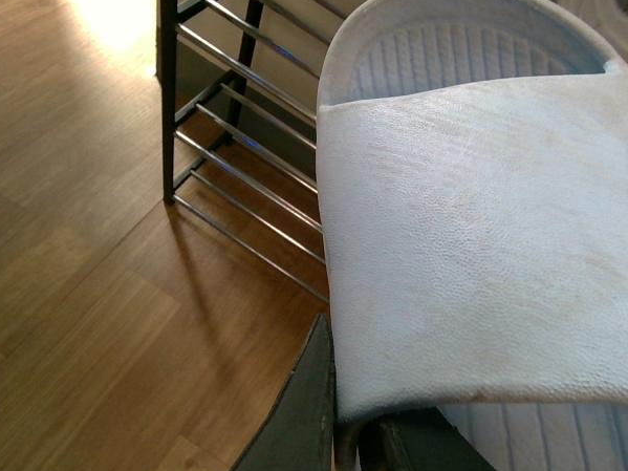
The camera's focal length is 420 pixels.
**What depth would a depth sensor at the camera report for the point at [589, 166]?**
3.2 in

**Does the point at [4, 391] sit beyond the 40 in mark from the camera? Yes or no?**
no

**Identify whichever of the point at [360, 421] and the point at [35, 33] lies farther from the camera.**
the point at [35, 33]

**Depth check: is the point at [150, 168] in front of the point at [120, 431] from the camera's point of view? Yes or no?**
no

